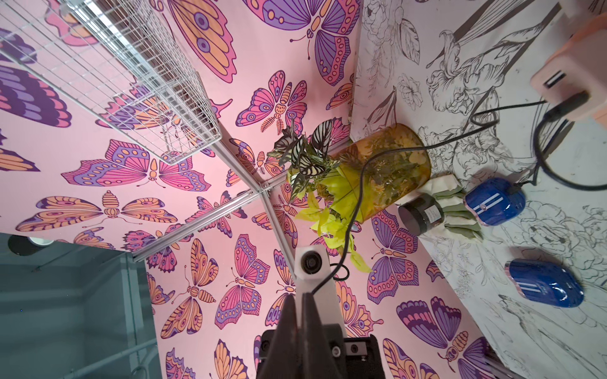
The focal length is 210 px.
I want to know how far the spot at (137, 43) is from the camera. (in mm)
roughly 305 millimetres
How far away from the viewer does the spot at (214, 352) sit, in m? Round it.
roughly 0.72 metres
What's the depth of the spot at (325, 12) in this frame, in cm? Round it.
roughly 42 centimetres
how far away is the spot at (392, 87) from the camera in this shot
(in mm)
roughly 432 millimetres
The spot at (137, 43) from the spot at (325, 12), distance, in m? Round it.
roughly 0.33 metres
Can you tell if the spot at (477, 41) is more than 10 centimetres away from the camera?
yes
